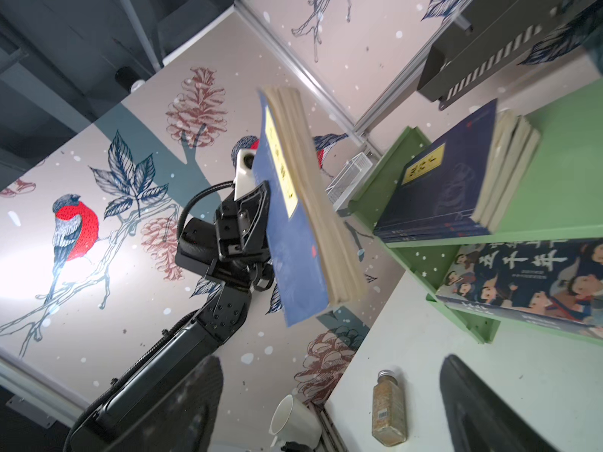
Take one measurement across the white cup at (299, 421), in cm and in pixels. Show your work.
Actual size ≈ 12.0 cm
Opposite edges: (271, 420), (319, 422)
Size in the image = √((319 − 271)² + (422 − 420)²) = 48 px
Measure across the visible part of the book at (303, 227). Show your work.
Actual size ≈ 18.4 cm
Opposite edges: (262, 88), (327, 308)
Size in the image = √((327 − 262)² + (308 − 88)²) = 229 px
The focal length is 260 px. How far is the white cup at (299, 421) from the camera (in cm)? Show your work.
Distance = focal length × actual size / size in the image = 260 × 12.0 / 48 = 65.0 cm
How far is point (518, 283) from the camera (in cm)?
32.2
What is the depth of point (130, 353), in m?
0.643
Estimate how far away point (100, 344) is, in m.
0.625
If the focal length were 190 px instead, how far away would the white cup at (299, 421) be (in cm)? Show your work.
Distance = focal length × actual size / size in the image = 190 × 12.0 / 48 = 47.5 cm
